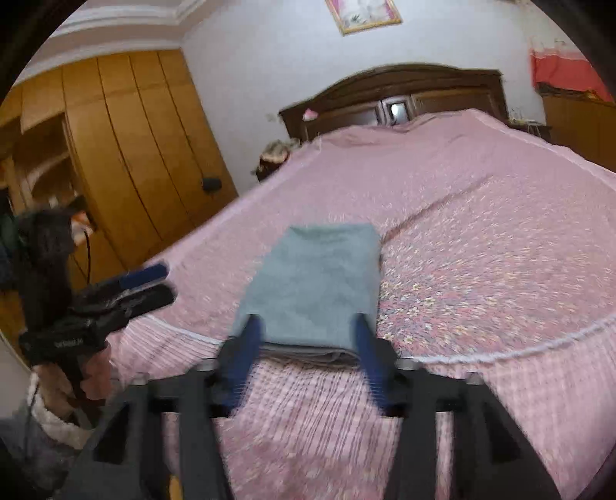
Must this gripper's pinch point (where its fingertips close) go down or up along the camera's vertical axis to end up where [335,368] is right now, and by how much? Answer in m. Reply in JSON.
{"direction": "down", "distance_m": 0.056}

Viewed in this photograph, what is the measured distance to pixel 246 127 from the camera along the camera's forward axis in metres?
2.191

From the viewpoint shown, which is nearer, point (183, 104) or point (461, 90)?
point (461, 90)

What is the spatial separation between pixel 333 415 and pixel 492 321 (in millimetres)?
152

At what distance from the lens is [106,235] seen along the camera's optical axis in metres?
1.273

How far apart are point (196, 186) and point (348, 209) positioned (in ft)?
6.953

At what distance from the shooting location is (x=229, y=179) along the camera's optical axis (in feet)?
8.423

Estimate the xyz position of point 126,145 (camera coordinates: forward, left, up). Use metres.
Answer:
(1.346, 1.499, 0.922)

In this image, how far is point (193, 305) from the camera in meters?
0.367

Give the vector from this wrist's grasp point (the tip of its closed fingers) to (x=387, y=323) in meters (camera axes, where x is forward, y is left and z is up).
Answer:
(0.075, -0.071, -0.024)

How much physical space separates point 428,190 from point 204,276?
0.492 meters

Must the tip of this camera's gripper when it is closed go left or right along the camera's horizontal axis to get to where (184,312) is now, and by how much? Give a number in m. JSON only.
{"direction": "left", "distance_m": 0.213}

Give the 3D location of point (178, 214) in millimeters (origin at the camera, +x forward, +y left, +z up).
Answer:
(1918, 1201, 392)

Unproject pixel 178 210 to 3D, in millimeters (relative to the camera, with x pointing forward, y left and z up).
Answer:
(1920, 1205, 433)

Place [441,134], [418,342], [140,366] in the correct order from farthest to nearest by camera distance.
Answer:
[441,134] → [140,366] → [418,342]

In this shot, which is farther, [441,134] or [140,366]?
[441,134]

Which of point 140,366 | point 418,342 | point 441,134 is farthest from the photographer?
point 441,134

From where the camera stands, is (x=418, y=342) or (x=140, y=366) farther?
(x=140, y=366)

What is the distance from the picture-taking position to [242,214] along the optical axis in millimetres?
765

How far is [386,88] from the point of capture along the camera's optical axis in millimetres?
1550

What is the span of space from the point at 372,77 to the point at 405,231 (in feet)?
6.353

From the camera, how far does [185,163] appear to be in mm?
1965

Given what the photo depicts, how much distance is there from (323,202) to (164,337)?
460mm

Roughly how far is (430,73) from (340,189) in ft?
5.764

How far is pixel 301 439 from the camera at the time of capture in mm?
136

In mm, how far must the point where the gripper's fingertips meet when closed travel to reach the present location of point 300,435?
95

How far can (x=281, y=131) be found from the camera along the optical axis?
212.2 cm
